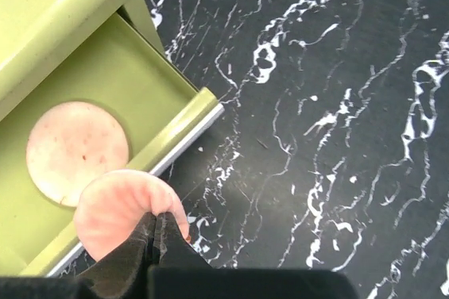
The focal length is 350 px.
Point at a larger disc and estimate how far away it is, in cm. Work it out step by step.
Location: (76, 151)
Edge pixels: (33, 182), (113, 117)
Span in the image = sqrt((113 - 33)^2 + (182 - 117)^2) = 103 px
Real span: about 8.6 cm
Depth = focal length * real span / span in the image = 350 * 8.6 / 103 = 29.2 cm
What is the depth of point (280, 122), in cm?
35.2
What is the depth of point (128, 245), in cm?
10.3
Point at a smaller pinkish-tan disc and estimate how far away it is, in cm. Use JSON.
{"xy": [115, 205], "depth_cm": 15.4}
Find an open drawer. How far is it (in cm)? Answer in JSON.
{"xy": [99, 82], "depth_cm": 28.8}
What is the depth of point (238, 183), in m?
0.36
